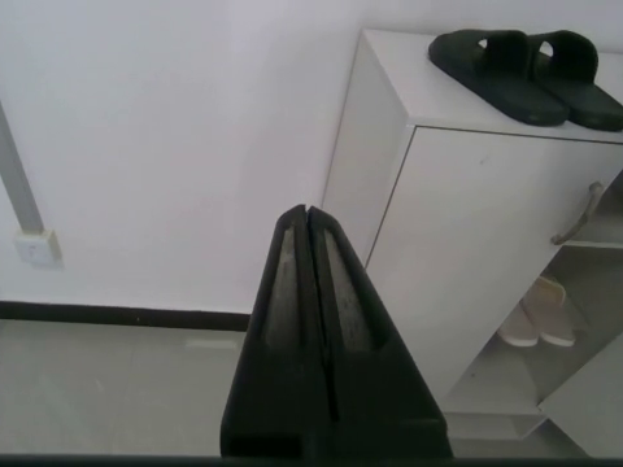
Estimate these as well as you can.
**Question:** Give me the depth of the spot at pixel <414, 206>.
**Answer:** 18.9in

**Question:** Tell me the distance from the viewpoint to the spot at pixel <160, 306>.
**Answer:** 37.8in

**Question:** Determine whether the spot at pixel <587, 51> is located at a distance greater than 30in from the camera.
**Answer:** No

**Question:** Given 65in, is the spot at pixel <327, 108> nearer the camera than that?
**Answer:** Yes

